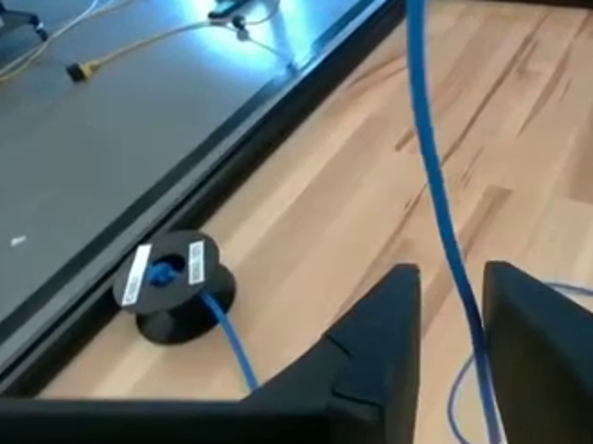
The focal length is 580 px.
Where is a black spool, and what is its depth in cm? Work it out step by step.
Pixel: (175, 315)
Edge pixels: (150, 242), (198, 335)
Apparent span = √((198 − 150)² + (335 − 242)²) = 105 px
Physical span ≈ 7.0 cm
Distance = focal length × physical span ÷ apparent span = 580 × 7.0 ÷ 105 = 38.7 cm
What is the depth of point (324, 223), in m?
0.421
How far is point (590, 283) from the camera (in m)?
0.347
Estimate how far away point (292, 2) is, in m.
2.794
